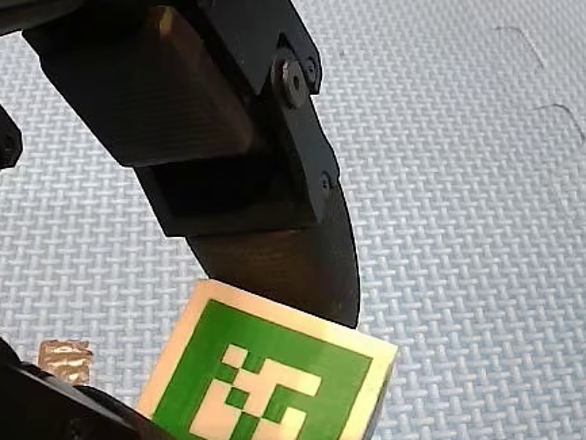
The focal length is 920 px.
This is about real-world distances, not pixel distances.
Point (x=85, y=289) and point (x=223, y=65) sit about 11.2 cm from each other.
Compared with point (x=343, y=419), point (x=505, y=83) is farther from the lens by 17.6 cm.
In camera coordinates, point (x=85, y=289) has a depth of 21.6 cm.
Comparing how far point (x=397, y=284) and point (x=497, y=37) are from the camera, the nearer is point (x=397, y=284).
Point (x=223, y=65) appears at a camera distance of 11.9 cm.
